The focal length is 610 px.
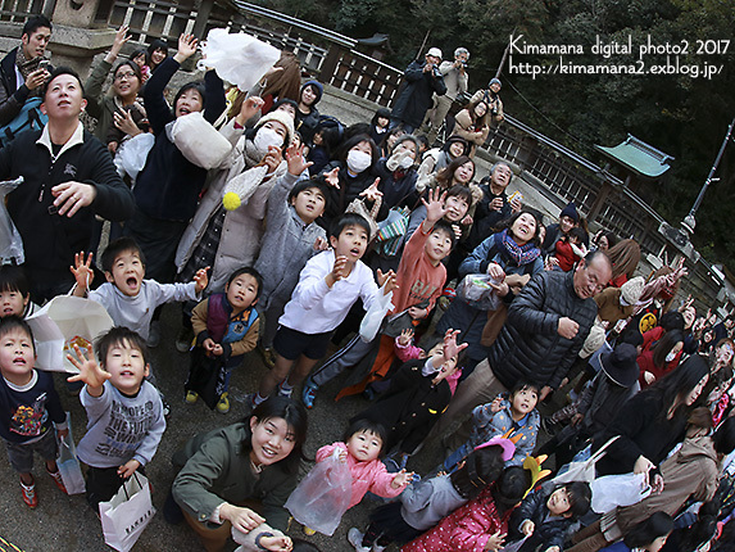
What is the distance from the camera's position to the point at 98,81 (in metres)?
5.38

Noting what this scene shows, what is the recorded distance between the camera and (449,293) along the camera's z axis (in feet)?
17.6

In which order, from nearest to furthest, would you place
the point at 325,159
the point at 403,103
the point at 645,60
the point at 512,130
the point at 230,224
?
the point at 230,224 → the point at 325,159 → the point at 403,103 → the point at 512,130 → the point at 645,60

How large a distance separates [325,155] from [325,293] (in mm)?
2254

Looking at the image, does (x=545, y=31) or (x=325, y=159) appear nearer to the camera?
(x=325, y=159)

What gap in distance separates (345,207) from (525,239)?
1.56 metres

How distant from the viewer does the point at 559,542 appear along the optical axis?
3908 millimetres

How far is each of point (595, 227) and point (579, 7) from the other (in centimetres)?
1209

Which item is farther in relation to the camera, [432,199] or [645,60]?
[645,60]

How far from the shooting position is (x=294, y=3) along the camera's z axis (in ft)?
76.0

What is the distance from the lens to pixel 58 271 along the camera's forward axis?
3.82 metres

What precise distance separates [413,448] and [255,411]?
1.71 meters

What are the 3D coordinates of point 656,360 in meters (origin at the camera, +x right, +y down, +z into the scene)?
(2.71, 0.79, 5.75)

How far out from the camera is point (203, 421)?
4440 millimetres

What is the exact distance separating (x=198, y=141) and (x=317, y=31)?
7993 mm

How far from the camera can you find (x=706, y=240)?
1995 centimetres

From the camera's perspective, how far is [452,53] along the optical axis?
2258 centimetres

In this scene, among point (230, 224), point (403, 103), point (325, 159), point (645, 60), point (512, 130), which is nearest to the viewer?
point (230, 224)

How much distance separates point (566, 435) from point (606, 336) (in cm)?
156

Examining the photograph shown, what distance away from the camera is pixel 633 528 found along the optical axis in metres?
4.03

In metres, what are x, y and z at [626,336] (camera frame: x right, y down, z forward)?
(2.56, 0.60, 6.06)

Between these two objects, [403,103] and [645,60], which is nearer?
[403,103]

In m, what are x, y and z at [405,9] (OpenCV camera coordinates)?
(1.46, -10.11, 23.25)
